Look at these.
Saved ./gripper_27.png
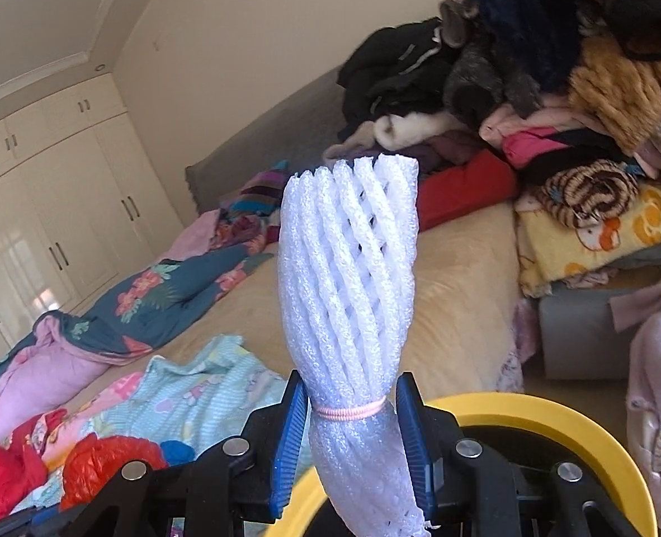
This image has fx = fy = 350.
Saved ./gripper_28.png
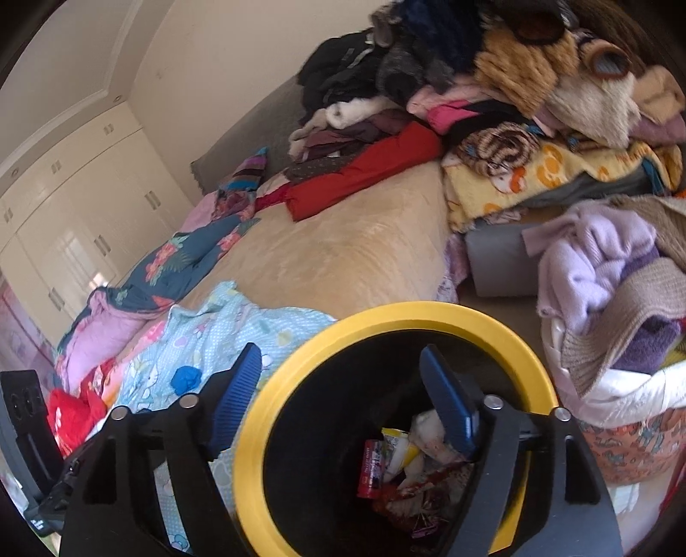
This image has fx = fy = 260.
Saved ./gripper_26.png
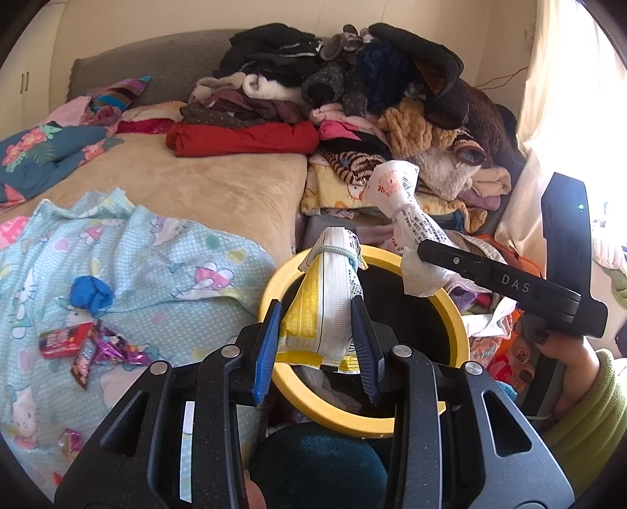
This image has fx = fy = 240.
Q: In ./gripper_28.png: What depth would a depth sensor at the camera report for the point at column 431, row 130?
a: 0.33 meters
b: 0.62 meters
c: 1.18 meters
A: b
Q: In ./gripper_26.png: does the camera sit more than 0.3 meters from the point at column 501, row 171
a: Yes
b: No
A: a
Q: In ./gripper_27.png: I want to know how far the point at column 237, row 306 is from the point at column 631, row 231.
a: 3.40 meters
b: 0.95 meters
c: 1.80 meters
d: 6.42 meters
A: b
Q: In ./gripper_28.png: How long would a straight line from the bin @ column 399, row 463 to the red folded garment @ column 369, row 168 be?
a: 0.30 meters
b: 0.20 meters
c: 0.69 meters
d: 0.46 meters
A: c
